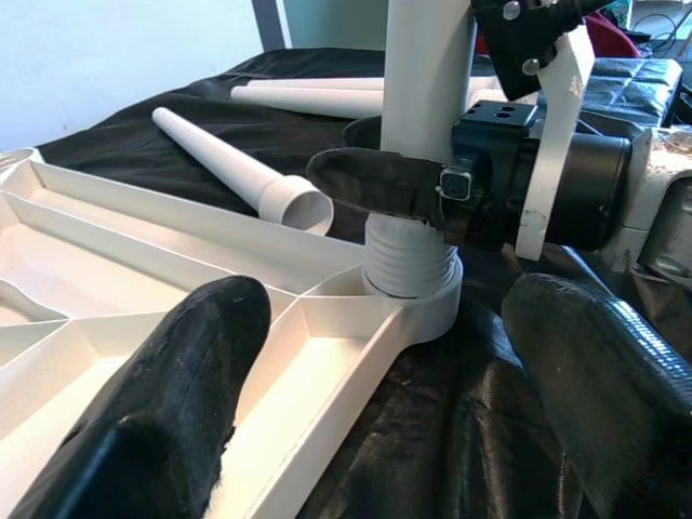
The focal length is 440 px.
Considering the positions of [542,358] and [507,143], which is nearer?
[542,358]

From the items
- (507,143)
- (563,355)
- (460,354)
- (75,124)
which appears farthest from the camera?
(75,124)

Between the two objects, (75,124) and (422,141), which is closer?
(422,141)

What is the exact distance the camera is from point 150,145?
0.565 meters

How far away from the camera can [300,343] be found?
0.228 metres

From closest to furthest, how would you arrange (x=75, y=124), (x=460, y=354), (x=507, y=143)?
(x=507, y=143)
(x=460, y=354)
(x=75, y=124)

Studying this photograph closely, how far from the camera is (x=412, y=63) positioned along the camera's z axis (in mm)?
167

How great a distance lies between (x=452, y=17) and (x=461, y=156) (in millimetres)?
49

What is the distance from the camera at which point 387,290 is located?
22.4 centimetres

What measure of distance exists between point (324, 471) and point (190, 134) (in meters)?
0.415

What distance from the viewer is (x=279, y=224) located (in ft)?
1.036

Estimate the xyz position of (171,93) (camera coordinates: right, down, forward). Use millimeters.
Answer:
(-288, -265, 709)

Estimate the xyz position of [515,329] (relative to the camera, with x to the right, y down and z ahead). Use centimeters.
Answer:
(3.7, 1.6, 9.7)

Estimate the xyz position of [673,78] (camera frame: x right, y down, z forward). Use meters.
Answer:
(0.414, -0.228, 0.557)

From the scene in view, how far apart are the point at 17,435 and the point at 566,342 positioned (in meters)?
0.261

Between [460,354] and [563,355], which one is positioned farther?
[460,354]

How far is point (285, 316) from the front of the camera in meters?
0.217

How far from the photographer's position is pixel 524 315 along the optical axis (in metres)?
0.093

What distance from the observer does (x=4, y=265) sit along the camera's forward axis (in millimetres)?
354

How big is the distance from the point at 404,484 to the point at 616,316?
0.458ft

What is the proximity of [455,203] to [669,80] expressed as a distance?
56.5 centimetres

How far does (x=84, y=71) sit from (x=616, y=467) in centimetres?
85.6

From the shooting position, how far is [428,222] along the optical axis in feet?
0.612
